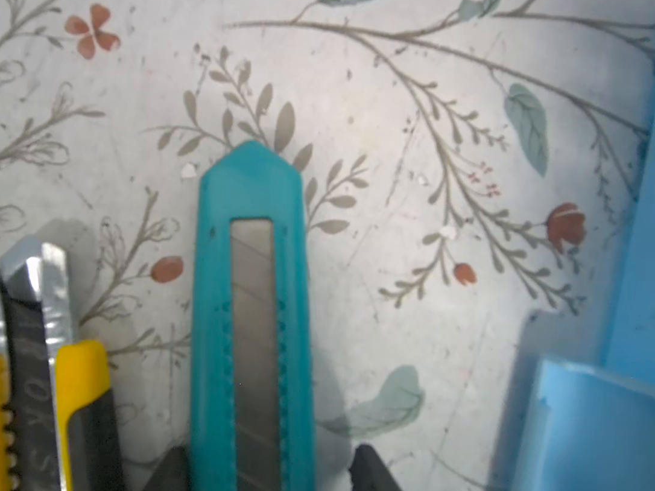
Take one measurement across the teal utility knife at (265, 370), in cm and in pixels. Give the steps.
Physical span: about 2.5 cm
Opposite edges: (192, 373), (310, 369)
Span in the image = sqrt((310 - 192)^2 + (373 - 369)^2) = 118 px
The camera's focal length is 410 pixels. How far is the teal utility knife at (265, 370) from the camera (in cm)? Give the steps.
Depth = focal length * physical span / span in the image = 410 * 2.5 / 118 = 8.7 cm
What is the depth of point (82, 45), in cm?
9.7
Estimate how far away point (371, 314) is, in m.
0.10
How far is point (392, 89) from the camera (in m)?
0.10
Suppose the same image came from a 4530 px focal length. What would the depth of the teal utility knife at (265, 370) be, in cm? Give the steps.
Depth = focal length * physical span / span in the image = 4530 * 2.5 / 118 = 96.0 cm
